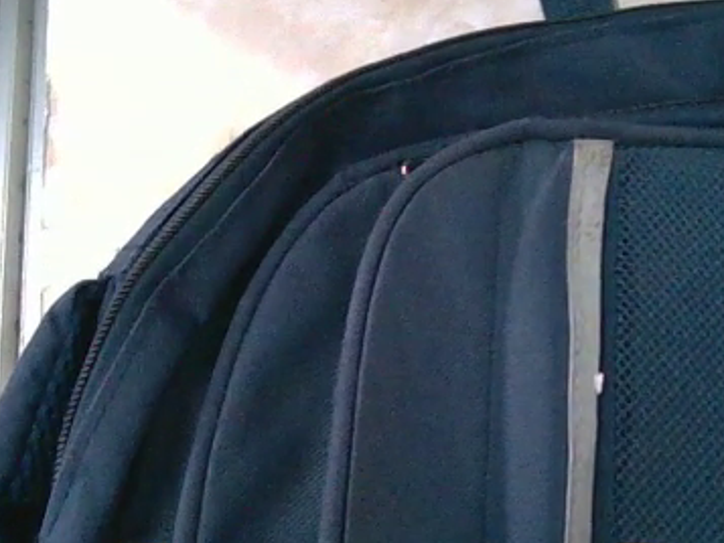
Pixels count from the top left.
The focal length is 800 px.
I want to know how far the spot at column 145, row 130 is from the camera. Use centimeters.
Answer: about 28.6 cm
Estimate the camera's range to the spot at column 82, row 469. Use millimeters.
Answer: about 189 mm
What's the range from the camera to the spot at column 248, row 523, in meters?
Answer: about 0.183 m
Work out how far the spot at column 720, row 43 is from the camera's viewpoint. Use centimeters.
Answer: about 22.1 cm
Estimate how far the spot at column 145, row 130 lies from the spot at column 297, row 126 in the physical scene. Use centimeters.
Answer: about 10.1 cm
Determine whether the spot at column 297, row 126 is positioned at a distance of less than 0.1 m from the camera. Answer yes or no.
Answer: no
